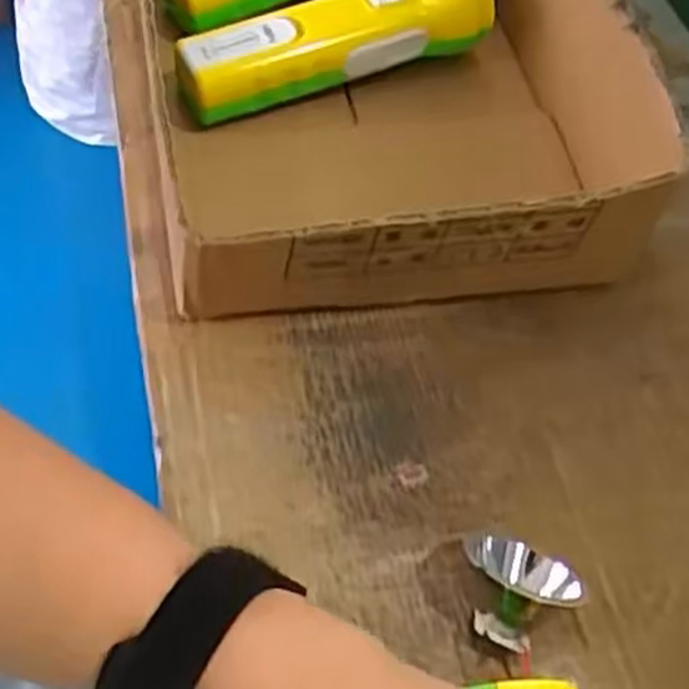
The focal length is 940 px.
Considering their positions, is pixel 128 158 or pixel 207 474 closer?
pixel 207 474

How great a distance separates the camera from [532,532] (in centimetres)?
38.4

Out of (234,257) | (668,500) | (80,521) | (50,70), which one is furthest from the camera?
(50,70)

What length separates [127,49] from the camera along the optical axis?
1.575 feet

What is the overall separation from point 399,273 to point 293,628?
0.170m

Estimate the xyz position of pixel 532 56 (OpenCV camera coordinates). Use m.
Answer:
(0.106, -0.163, 0.529)

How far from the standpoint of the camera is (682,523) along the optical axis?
15.73 inches

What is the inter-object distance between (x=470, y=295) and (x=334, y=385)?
0.254 ft

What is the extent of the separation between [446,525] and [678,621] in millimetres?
89

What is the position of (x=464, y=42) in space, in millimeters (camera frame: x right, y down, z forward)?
(63, -159, 489)

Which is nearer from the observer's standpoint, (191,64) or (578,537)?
(578,537)

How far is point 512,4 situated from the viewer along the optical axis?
0.525 meters

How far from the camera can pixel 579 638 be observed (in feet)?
1.209

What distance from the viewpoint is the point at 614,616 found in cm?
37.6

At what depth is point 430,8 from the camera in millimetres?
469

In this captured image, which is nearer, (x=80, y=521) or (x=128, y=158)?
(x=80, y=521)

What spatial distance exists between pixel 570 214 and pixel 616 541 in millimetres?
127

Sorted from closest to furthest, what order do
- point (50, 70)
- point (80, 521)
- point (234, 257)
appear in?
point (80, 521) < point (234, 257) < point (50, 70)

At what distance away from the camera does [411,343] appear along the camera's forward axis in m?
0.424

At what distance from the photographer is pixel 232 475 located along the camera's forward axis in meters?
0.380

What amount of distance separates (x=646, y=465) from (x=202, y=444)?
181 millimetres

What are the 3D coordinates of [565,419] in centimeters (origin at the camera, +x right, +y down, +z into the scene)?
(9.0, 2.9, 41.1)

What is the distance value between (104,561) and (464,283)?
0.653 ft
